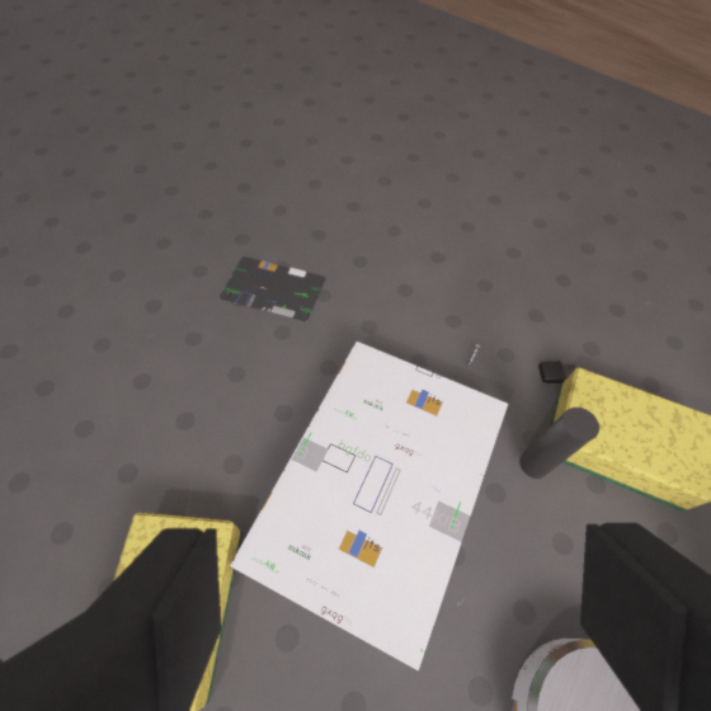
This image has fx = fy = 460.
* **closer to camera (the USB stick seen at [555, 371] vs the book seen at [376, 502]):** book
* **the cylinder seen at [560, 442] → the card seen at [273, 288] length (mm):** 274
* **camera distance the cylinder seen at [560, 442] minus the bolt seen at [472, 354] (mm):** -104
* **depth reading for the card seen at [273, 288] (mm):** 430
